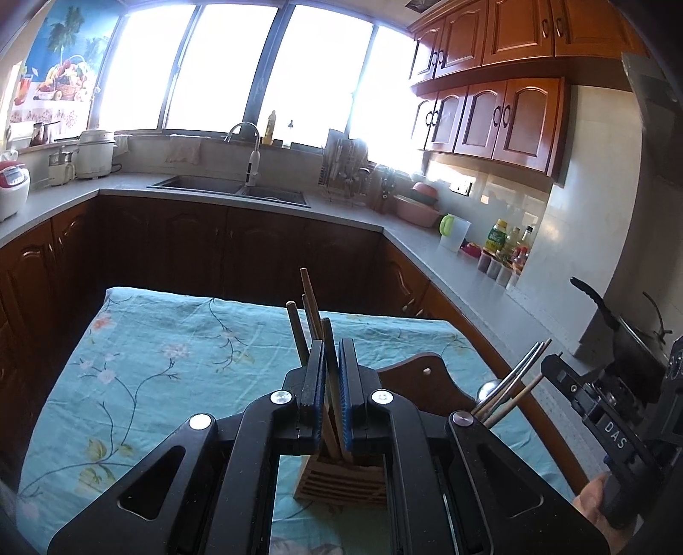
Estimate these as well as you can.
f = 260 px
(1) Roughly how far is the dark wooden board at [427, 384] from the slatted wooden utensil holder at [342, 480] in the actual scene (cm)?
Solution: 10.6 cm or so.
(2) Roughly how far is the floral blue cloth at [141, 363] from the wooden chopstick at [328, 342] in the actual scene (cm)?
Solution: 32.4 cm or so.
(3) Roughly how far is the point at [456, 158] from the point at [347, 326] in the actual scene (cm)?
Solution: 127.6 cm or so.
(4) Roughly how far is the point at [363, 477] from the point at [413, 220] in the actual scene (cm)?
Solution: 154.1 cm or so.
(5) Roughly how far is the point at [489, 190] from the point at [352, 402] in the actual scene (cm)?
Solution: 150.7 cm or so.
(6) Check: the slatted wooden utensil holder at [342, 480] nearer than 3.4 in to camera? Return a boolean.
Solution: false
